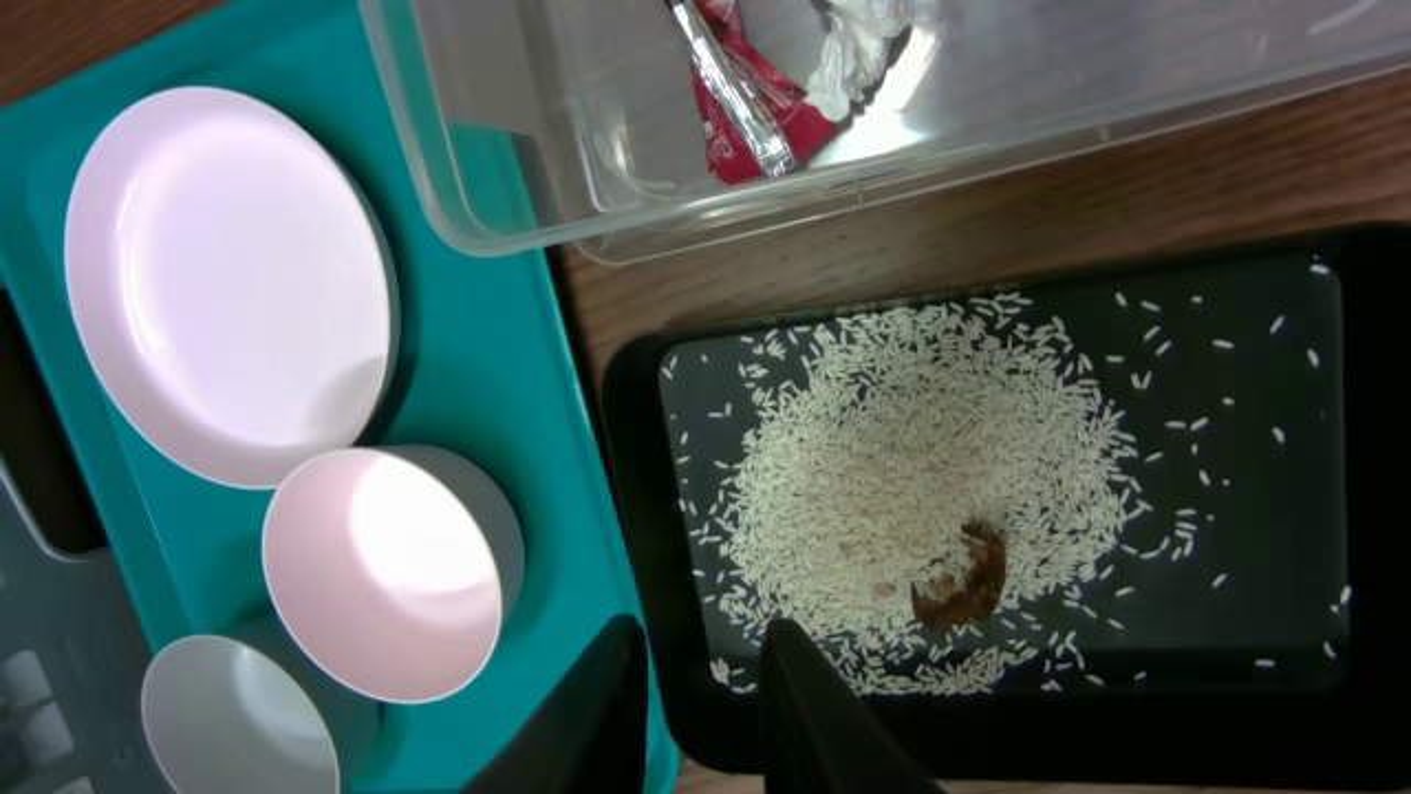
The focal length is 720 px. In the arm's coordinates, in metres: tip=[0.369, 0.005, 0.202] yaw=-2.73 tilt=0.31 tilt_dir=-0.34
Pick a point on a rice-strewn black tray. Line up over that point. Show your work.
Rice-strewn black tray: at (1222, 720)
Where the gripper would land: (818, 373)
Offset right in the image ≈ 0.161 m
Offset up in the image ≈ -0.126 m
Image right, in the arm's axes = (cos(yaw), sin(yaw)) = (cos(-2.73), sin(-2.73)) = (-0.916, -0.400)
Image up, in the arm's axes = (-sin(yaw), cos(yaw)) = (0.400, -0.916)
Move = offset right · image right + offset up · image up = 0.161 · (-0.916, -0.400) + (-0.126) · (0.400, -0.916) = (-0.198, 0.051) m
Goal = tip + move = (0.369, 0.005) + (-0.198, 0.051) = (0.171, 0.056) m
Distance to move = √((-0.198)² + 0.051²) = 0.204 m
Lined up already (within 0.02 m)? 0.204 ≥ 0.02, so no
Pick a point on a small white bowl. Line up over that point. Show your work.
Small white bowl: at (393, 541)
Where the gripper would land: (818, 373)
Offset right in the image ≈ -0.202 m
Offset up in the image ≈ -0.093 m
Image right, in the arm's axes = (cos(yaw), sin(yaw)) = (cos(-2.73), sin(-2.73)) = (-0.916, -0.400)
Image up, in the arm's axes = (-sin(yaw), cos(yaw)) = (0.400, -0.916)
Move = offset right · image right + offset up · image up = -0.202 · (-0.916, -0.400) + (-0.093) · (0.400, -0.916) = (0.148, 0.166) m
Goal = tip + move = (0.369, 0.005) + (0.148, 0.166) = (0.517, 0.171) m
Distance to move = √(0.148² + 0.166²) = 0.222 m
Lined up already (within 0.02 m)? 0.222 ≥ 0.02, so no
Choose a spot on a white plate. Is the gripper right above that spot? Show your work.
White plate: at (228, 267)
Where the gripper would land: (818, 373)
Offset right in the image ≈ -0.287 m
Offset up in the image ≈ 0.039 m
Image right, in the arm's axes = (cos(yaw), sin(yaw)) = (cos(-2.73), sin(-2.73)) = (-0.916, -0.400)
Image up, in the arm's axes = (-sin(yaw), cos(yaw)) = (0.400, -0.916)
Move = offset right · image right + offset up · image up = -0.287 · (-0.916, -0.400) + 0.039 · (0.400, -0.916) = (0.278, 0.079) m
Goal = tip + move = (0.369, 0.005) + (0.278, 0.079) = (0.647, 0.084) m
Distance to move = √(0.278² + 0.079²) = 0.289 m
Lined up (within 0.02 m)? 0.289 ≥ 0.02, so no
